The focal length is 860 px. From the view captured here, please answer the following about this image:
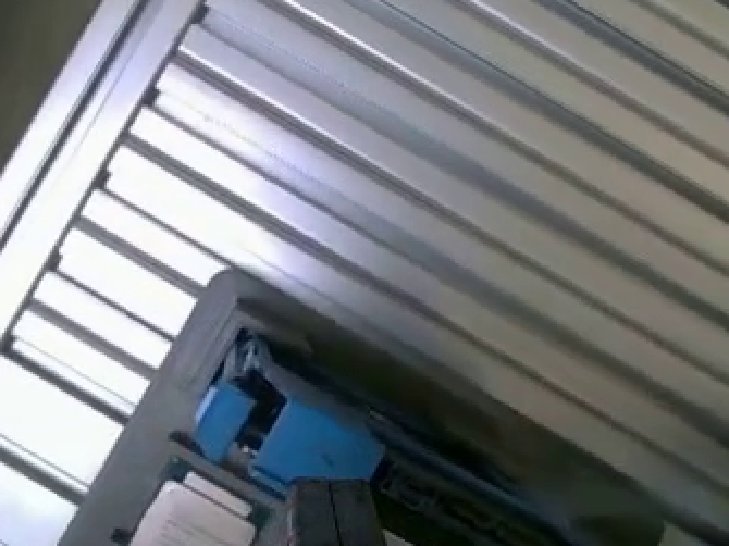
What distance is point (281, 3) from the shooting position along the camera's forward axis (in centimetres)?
35.3

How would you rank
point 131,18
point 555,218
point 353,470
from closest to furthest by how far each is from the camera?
point 353,470, point 131,18, point 555,218

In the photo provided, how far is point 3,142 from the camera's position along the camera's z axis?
3.682ft

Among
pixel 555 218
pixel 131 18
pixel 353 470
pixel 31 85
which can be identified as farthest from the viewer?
pixel 31 85

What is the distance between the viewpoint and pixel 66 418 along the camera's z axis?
0.348m

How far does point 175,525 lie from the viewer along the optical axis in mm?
333

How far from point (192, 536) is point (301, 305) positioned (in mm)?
101

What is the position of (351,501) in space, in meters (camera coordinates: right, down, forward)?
(-0.002, 0.037, 0.142)

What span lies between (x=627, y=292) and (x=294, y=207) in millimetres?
144

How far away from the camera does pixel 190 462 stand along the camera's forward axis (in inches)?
13.22

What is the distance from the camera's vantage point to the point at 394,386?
364 millimetres

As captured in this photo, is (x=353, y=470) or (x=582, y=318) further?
(x=582, y=318)

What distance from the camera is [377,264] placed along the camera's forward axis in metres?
0.361

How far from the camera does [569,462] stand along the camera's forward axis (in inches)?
14.71

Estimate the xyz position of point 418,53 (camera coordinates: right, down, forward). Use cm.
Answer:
(2.2, -9.2, 35.9)

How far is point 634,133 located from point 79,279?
0.787ft

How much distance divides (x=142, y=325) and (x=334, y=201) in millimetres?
95

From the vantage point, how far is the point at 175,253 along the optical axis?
0.351 meters

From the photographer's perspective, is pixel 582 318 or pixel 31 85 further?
pixel 31 85

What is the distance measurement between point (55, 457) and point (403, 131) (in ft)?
0.654

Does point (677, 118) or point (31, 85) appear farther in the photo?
point (31, 85)

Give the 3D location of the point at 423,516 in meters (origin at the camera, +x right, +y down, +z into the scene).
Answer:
(0.013, 0.058, 0.208)

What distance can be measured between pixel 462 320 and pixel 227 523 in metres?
0.126
